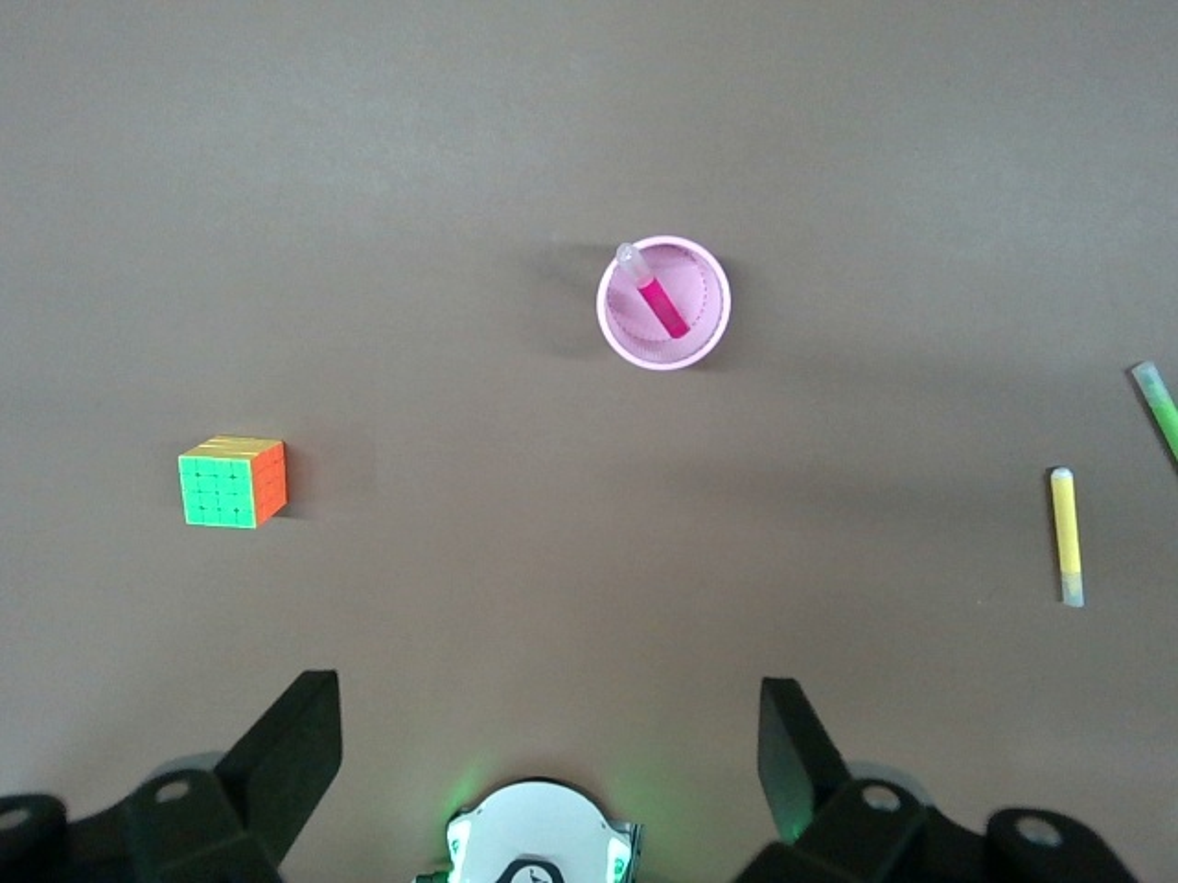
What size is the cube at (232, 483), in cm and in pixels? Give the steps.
True size: about 7.9 cm
Endpoints: (232, 436), (232, 527)
Size in pixels = 527 - 436 = 91 px
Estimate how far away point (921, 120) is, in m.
0.531
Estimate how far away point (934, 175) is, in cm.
54.2
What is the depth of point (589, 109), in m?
0.538
